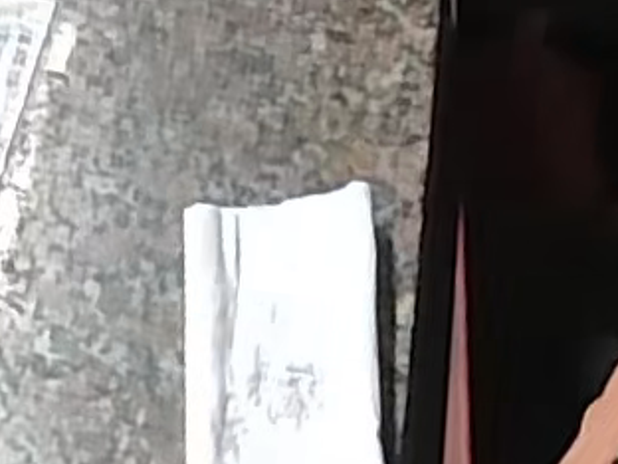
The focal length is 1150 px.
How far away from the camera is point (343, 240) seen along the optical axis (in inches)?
13.15

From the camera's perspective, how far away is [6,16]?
43.4 centimetres

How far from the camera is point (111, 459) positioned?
0.991 feet

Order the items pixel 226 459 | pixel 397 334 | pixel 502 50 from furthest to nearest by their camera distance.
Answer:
pixel 502 50 > pixel 397 334 > pixel 226 459

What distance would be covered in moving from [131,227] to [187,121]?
44 millimetres

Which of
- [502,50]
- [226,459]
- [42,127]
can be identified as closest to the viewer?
[226,459]

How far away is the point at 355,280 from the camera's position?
32.5 cm

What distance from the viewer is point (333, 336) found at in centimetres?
31.7

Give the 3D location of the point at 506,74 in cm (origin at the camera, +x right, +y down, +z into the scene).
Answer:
(22.5, -18.1, 137.7)

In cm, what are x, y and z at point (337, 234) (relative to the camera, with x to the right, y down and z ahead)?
(0.8, 0.1, 33.6)

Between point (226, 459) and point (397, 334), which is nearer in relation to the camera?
point (226, 459)

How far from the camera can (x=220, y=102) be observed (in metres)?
0.38

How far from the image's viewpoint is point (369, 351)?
1.027 ft

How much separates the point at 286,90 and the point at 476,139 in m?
1.11

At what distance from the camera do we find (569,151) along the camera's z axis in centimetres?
150.1

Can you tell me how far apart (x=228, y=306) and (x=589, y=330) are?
53.9 centimetres

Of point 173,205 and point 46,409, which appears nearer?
point 46,409

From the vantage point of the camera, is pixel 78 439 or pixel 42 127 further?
pixel 42 127

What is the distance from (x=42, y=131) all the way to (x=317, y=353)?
12.3cm

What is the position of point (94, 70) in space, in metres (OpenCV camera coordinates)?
(-0.073, -0.055, 0.388)

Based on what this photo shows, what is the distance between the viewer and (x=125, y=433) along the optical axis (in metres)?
0.31

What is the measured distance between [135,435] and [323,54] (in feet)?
0.49

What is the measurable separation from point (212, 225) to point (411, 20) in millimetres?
107
